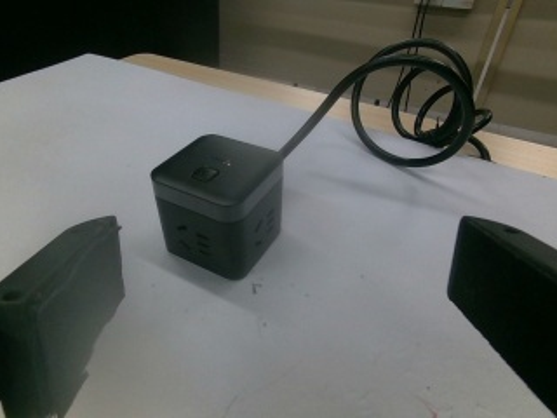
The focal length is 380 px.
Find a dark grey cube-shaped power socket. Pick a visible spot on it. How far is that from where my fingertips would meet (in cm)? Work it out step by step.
Where the fingertips would meet: pixel (280, 230), depth ≈ 11.2 cm
Dark grey cube-shaped power socket: pixel (218, 180), depth ≈ 20.1 cm
Ahead = object depth − fingertip depth = 20.1 − 11.2 = 8.9 cm
Right of the fingertips ≈ -2.6 cm
Down from the fingertips ≈ -2.2 cm
Total distance = √(ahead² + right² + down²) = √(8.9² + (-2.6)² + (-2.2)²) = 9.5 cm
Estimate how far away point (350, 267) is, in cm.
22.6
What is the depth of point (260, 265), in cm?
23.0
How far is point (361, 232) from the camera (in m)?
0.250
